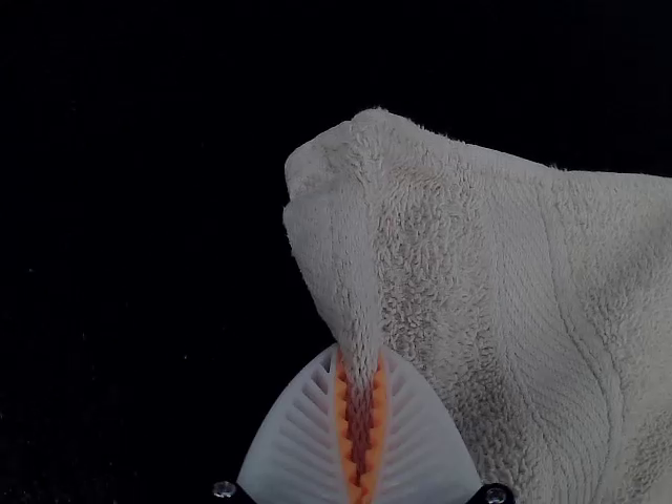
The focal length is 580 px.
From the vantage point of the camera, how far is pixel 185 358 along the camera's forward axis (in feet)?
0.349

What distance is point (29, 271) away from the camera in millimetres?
101

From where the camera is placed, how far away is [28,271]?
0.101 m
